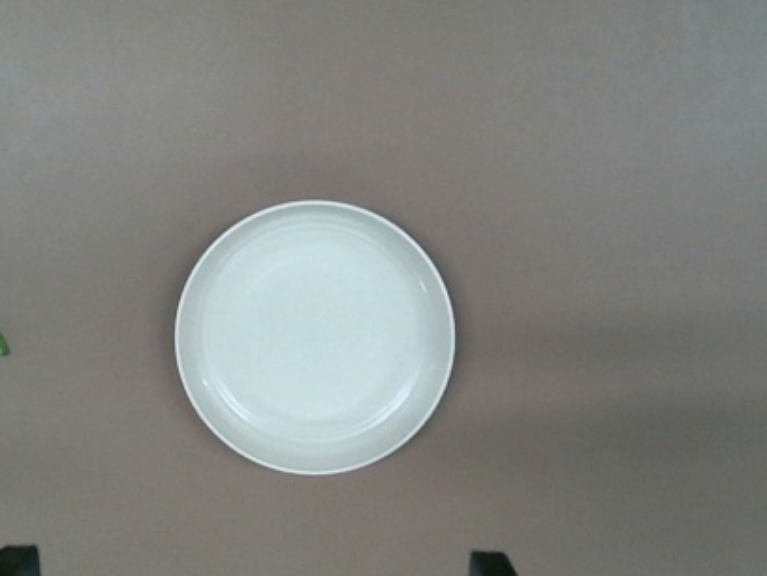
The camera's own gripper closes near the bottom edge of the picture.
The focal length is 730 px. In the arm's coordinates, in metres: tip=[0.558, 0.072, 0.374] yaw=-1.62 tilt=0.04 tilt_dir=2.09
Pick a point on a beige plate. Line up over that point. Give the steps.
Beige plate: pixel (316, 334)
Spot straight below the gripper: (307, 313)
Error right in the image ≈ 0.007 m
Error up in the image ≈ -0.016 m
Image right, in the arm's axes = (cos(yaw), sin(yaw)) = (cos(-1.62), sin(-1.62)) = (-0.049, -0.999)
Image up, in the arm's axes = (-sin(yaw), cos(yaw)) = (0.999, -0.049)
Move = error right * image right + error up * image up = 0.007 * (-0.049, -0.999) + (-0.016) * (0.999, -0.049) = (-0.016, -0.006) m
Goal = tip + move = (0.558, 0.072) + (-0.016, -0.006) = (0.542, 0.066) m
Distance to move = sqrt((-0.016)^2 + (-0.006)^2) = 0.017 m
Already lined up (within 0.02 m)? 0.017 < 0.02, so yes
